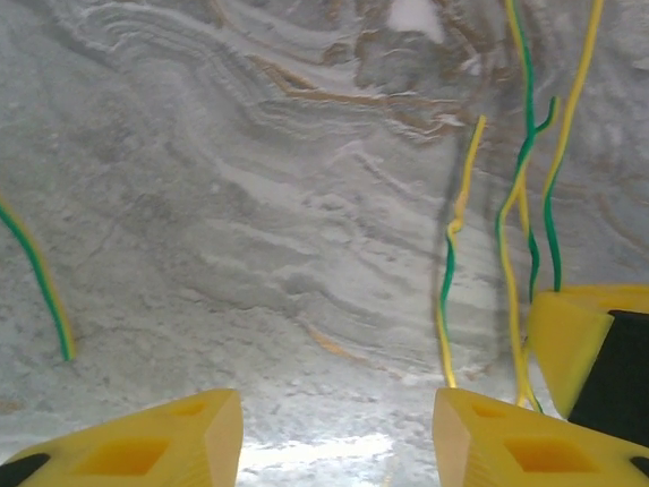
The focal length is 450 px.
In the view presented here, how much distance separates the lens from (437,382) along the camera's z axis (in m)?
0.154

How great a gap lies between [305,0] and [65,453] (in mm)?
129

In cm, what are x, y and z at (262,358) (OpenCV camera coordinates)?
(-1.8, 3.4, 13.1)

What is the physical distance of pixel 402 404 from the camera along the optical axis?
149 mm

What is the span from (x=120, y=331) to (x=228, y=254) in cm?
3.5

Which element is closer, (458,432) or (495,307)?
(458,432)

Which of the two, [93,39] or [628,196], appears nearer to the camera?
[93,39]

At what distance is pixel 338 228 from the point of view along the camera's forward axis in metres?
0.139

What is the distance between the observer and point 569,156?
17.4 cm

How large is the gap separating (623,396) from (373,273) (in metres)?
0.075

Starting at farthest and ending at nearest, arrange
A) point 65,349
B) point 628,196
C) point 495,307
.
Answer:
point 628,196
point 495,307
point 65,349

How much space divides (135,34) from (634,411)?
0.531 feet

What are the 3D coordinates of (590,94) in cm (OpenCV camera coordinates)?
(10.8, -6.1, 17.8)

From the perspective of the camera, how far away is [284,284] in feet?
0.437

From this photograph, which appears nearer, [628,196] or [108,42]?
[108,42]

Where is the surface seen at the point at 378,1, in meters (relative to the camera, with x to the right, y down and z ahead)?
(0.018, -0.078, 0.143)

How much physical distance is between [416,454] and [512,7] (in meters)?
0.165

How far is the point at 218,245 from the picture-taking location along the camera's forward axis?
126 mm

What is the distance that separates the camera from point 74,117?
0.112 metres

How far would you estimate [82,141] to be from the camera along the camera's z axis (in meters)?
0.113

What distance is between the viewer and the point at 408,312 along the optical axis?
0.488 ft

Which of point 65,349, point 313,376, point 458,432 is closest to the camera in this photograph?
point 458,432

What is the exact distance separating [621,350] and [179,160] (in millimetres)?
127
